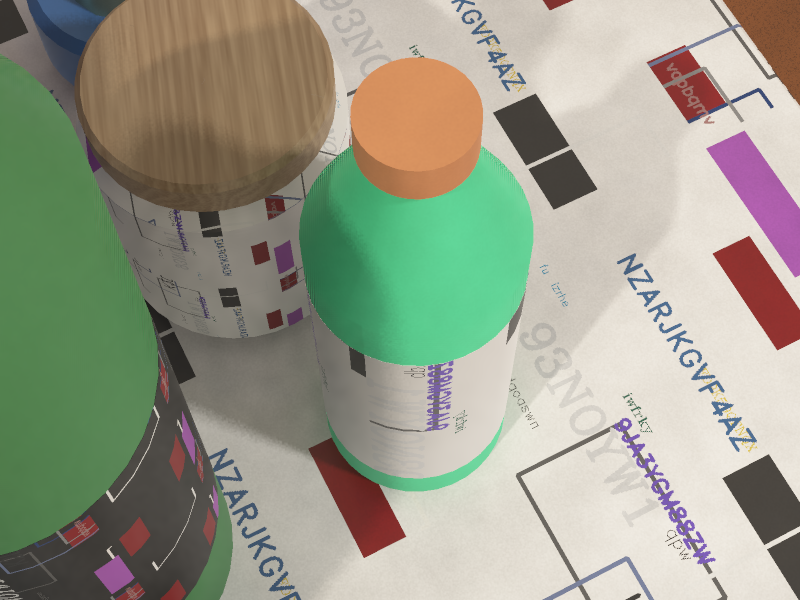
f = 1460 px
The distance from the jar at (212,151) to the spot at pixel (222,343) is 11 centimeters.
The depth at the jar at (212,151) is 42 centimeters.
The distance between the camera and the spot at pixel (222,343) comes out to 51 centimeters.
